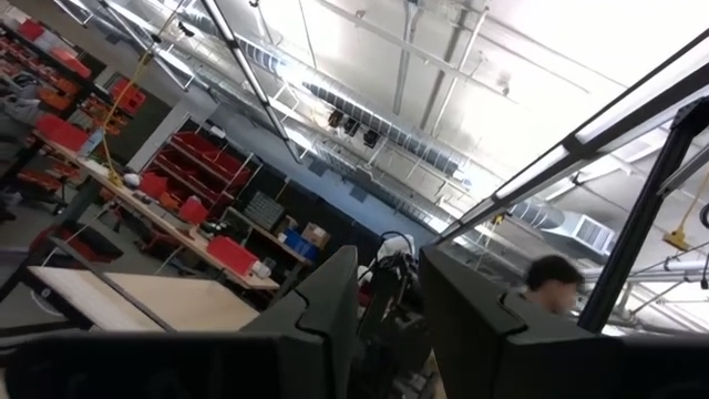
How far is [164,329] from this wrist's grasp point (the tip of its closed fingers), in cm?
36.1

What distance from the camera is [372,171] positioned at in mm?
4893

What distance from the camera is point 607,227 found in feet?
10.800

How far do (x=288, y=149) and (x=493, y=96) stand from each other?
313.9cm

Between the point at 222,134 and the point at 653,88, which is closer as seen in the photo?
the point at 653,88

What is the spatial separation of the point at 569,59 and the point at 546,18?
1.035 feet

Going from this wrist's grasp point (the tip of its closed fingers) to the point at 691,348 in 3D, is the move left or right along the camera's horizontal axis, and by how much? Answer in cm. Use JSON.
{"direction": "right", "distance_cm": 2.3}

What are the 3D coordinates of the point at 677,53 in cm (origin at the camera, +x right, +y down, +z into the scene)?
(120.1, -56.0, 133.2)

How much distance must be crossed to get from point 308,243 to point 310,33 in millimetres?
2552

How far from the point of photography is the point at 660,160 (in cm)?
78.5

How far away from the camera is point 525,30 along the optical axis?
7.459ft

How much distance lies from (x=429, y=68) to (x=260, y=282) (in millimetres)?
2216

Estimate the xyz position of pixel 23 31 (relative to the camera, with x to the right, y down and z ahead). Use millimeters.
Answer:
(-2380, -1228, 2547)

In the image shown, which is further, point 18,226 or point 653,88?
point 18,226

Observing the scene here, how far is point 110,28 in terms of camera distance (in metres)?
4.899

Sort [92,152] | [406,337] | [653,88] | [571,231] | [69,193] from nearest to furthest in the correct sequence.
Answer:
[406,337] → [653,88] → [92,152] → [571,231] → [69,193]

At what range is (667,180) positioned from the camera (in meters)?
0.757

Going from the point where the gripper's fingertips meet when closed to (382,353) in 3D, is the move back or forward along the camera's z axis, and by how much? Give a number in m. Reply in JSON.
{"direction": "forward", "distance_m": 0.415}

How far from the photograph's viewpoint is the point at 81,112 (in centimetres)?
279.5

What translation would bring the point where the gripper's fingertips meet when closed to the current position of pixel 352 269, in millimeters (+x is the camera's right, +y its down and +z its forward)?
(-11, -3, -24)

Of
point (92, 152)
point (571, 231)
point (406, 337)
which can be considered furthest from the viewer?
point (571, 231)

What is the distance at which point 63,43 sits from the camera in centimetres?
263.2

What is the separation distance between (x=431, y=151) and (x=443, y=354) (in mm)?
3802

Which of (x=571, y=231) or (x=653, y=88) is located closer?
(x=653, y=88)

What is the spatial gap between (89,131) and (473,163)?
342.3 cm

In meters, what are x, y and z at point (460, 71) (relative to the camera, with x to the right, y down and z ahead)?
(0.791, -1.009, 2.734)

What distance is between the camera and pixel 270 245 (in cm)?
472.9
